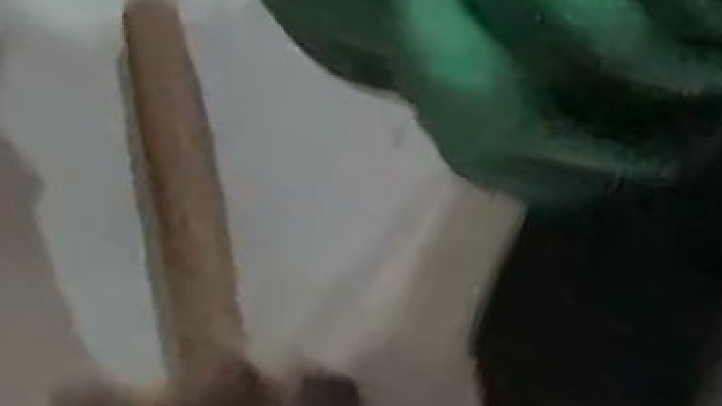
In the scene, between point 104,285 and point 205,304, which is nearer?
point 205,304

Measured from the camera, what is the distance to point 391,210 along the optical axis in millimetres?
607

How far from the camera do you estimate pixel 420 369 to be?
595 mm

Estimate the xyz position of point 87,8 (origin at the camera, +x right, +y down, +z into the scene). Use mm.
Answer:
(-147, -105, 645)

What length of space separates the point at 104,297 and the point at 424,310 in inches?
6.92

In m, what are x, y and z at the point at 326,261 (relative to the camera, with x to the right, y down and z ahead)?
(-0.017, 0.029, 0.593)

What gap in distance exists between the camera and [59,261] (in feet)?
2.061

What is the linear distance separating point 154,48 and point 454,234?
0.185 metres

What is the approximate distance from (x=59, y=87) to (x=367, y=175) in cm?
17.2

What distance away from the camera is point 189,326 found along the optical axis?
1.906ft

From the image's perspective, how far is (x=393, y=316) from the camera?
1.952ft

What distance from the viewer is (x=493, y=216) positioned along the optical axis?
24.41 inches

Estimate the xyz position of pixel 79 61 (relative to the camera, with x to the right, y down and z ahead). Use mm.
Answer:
(-152, -76, 646)

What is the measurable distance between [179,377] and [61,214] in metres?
0.120

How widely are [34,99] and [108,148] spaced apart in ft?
0.172

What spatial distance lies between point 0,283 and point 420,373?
0.222 m

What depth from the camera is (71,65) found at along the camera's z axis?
0.642 m

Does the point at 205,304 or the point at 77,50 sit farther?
the point at 77,50

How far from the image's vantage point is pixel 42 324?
2.030ft

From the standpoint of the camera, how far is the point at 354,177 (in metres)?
0.615
